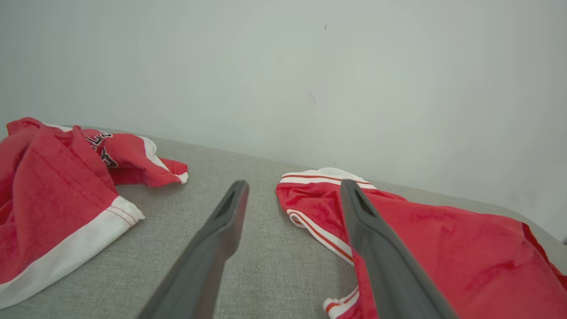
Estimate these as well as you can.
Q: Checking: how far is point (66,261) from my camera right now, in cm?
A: 15.6 cm or so.
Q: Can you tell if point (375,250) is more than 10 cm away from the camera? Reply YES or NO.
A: NO
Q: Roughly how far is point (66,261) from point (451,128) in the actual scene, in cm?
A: 85.4 cm or so.
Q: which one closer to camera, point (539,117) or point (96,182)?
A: point (96,182)
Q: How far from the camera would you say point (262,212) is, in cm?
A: It's about 26.5 cm away.
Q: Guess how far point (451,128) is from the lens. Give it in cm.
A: It's 67.1 cm away.
